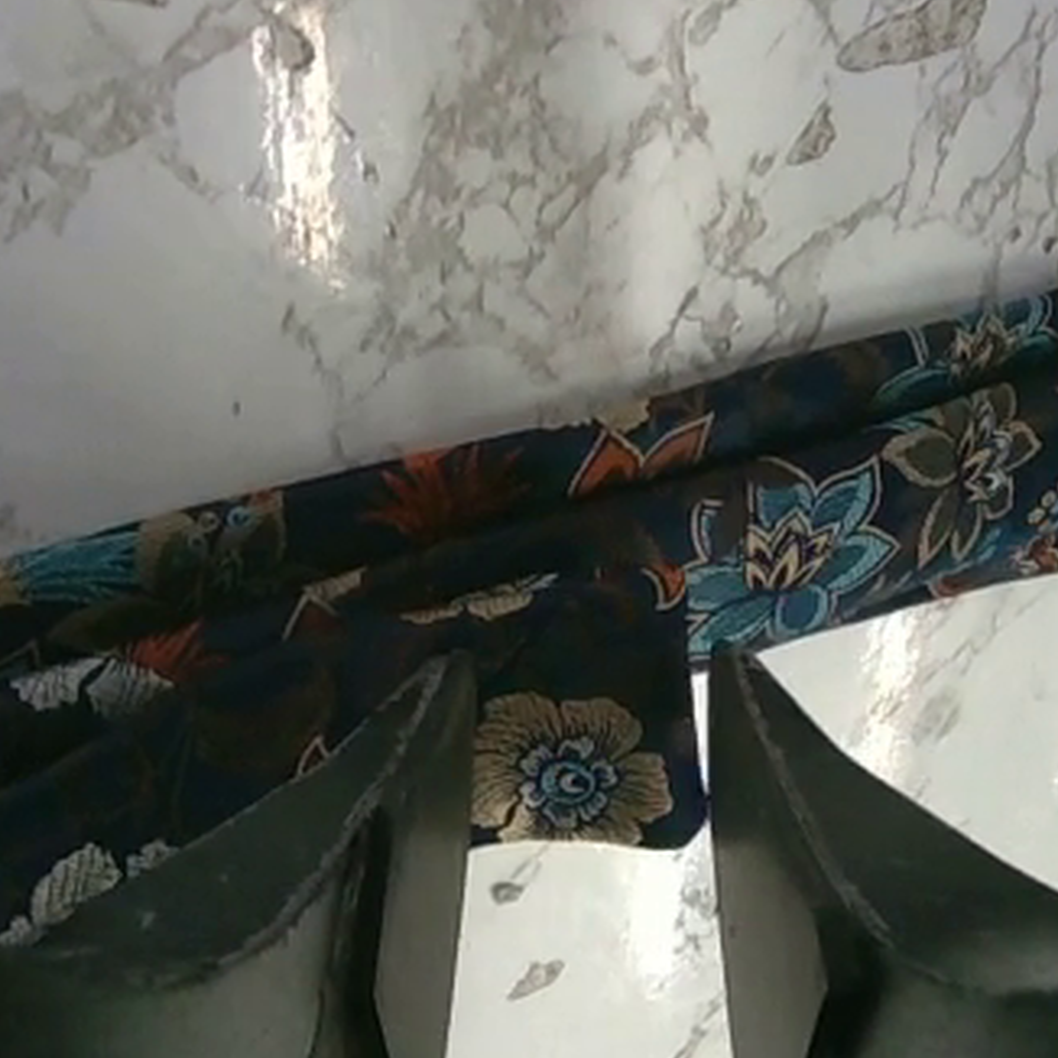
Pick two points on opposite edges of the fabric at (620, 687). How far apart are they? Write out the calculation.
Real size ≈ 5.5 cm
Edges: (556, 429), (659, 844)
Size in pixels = √((659 − 556)² + (844 − 429)²) = 428 px
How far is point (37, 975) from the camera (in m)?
0.040
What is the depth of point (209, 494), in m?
0.153
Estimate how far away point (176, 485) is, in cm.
15.1
